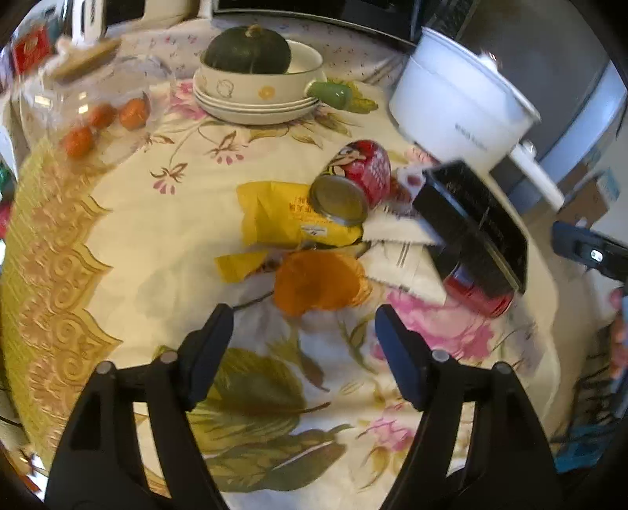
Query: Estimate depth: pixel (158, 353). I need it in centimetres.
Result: About 13.1 cm
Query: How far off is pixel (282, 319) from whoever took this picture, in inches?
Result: About 6.5 in
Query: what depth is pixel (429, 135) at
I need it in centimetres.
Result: About 28.2 cm
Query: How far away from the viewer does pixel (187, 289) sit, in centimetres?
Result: About 15.7 cm
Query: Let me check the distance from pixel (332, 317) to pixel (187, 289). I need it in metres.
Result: About 0.108 m
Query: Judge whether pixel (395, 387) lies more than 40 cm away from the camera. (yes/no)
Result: No
